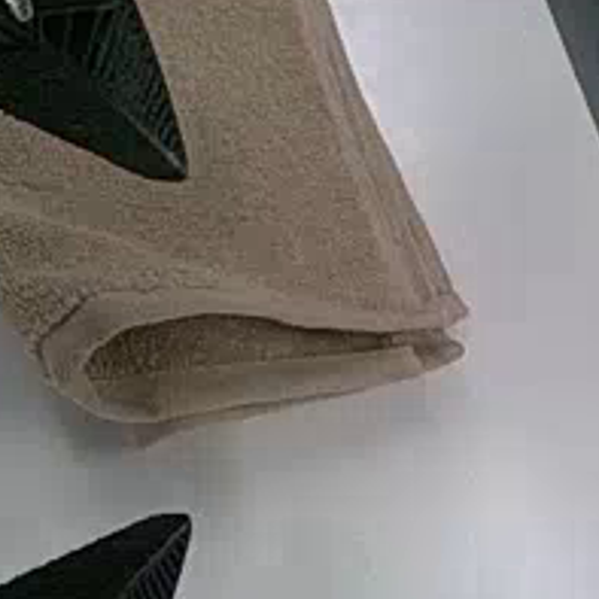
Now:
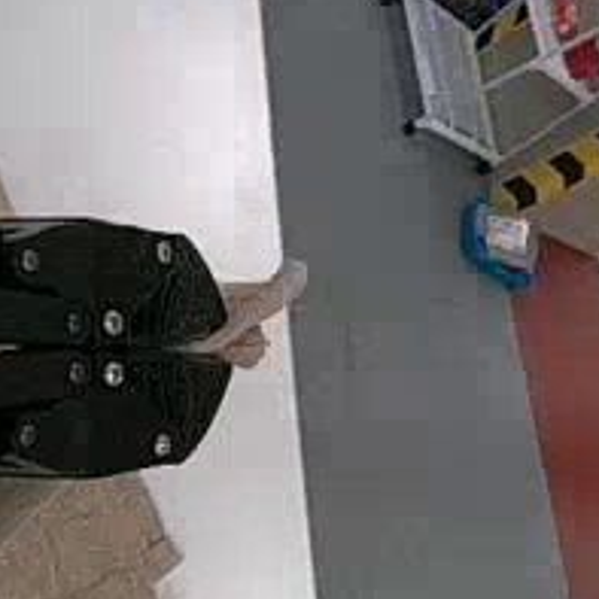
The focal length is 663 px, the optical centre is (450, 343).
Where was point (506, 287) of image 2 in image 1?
out of view
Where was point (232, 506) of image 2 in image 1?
[577, 219]
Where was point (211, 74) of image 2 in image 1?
out of view
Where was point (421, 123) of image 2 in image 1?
out of view
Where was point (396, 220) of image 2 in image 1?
hidden
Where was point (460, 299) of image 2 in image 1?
out of view
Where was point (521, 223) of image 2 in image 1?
out of view
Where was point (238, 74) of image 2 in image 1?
out of view
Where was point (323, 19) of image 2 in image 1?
out of view
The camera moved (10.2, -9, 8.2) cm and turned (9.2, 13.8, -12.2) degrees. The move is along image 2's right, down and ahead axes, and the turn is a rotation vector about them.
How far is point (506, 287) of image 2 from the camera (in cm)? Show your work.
In image 1: out of view, so can't triangulate
Depth by eye ~ 226.6 cm
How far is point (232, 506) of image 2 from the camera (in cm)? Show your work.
In image 1: (577, 219)
Lens distortion: small
Corrected for the turn = (577, 219) rotated by (-9.2, -13.8, 12.2) degrees = (427, 340)
Parallax in x = 427 - 232 = 195 px
Pixels from centre = 427 - 450 = -23 px
Depth = (focal length * move right - pixels from centre * move ahead) / parallax = (663 * 10.2 - (-23) * 8.2) / 195 = (6762.6 - (-188.6)) / 195 = 6951.2 / 195 = 35.6 cm
